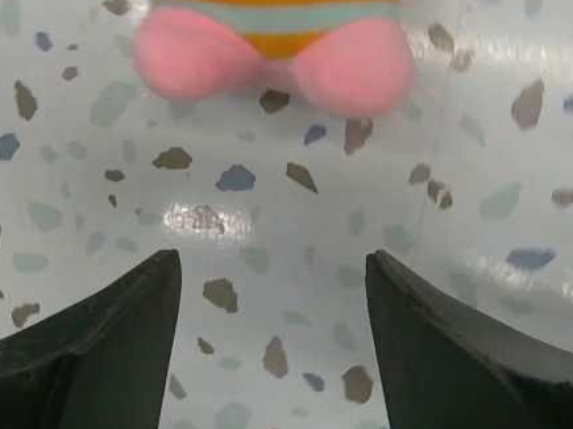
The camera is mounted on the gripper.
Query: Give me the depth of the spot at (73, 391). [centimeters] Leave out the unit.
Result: 7.3
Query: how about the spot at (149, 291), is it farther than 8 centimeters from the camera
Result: Yes.
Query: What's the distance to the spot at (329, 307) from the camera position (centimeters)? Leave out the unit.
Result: 24.4
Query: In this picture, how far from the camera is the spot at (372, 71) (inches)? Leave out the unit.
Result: 6.0
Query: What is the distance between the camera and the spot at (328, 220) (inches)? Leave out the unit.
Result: 9.4
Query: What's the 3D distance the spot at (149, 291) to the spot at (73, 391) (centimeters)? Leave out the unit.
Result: 4.2
